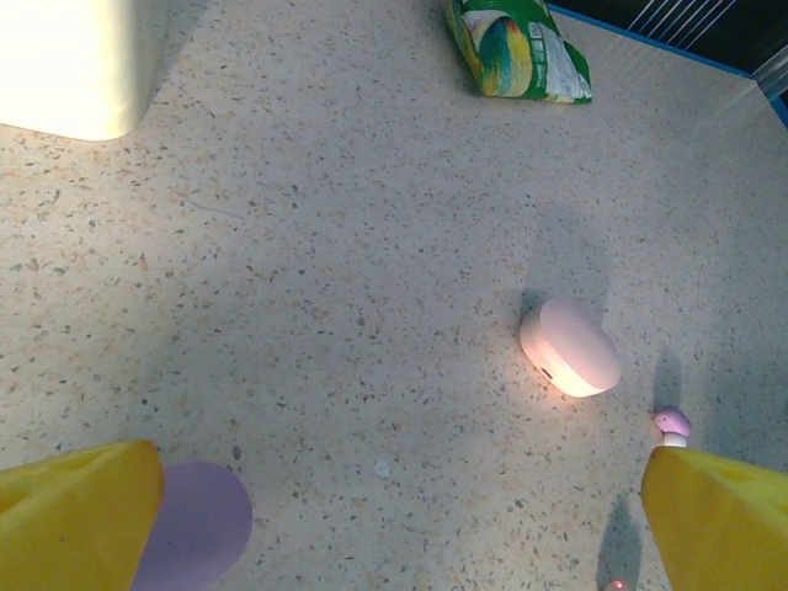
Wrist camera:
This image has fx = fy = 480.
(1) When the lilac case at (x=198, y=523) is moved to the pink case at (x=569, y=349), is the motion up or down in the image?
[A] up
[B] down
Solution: A
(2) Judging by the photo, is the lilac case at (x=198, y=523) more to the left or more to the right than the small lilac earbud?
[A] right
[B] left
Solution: B
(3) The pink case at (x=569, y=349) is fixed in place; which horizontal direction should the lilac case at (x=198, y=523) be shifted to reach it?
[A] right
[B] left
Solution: A
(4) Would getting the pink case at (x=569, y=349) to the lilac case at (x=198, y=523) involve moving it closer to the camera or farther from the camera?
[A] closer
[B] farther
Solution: A
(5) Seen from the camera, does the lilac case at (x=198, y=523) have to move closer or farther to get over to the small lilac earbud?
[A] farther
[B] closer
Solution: A
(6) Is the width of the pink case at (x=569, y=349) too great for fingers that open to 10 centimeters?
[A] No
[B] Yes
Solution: A
